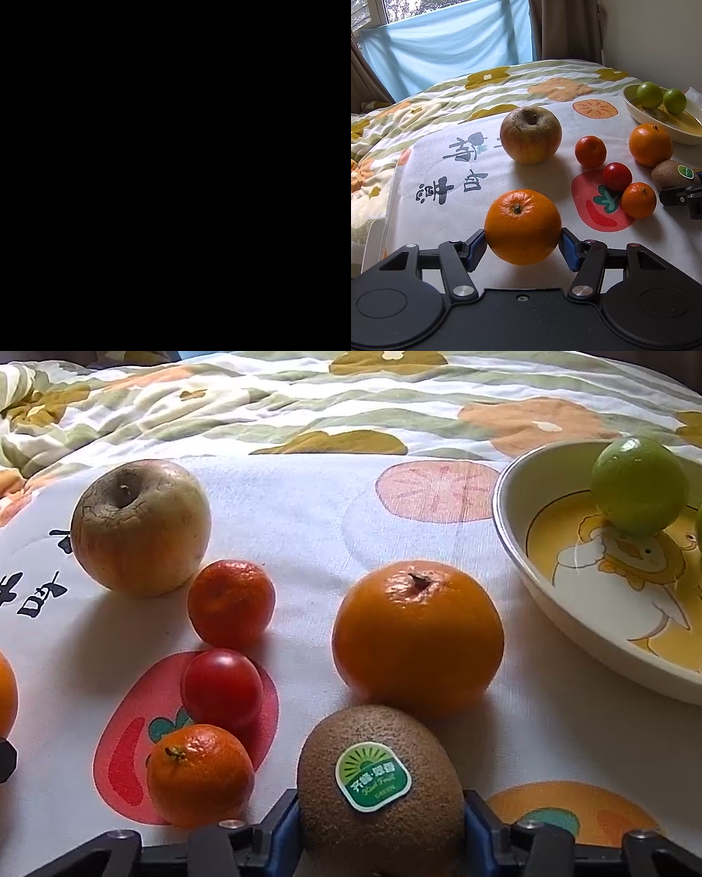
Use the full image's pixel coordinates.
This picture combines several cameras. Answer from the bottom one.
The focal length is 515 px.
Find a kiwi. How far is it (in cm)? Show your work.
Location: (381, 800)
Endpoints: (301, 811), (462, 792)
Size in pixels = √((462 - 301)² + (811 - 792)²) = 162 px
Physical size ≈ 4.0 cm
Depth = focal length × physical size / size in pixels = 515 × 4.0 / 162 = 12.7 cm
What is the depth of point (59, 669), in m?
0.222
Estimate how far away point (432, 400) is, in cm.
80.6
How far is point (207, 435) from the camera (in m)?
0.811
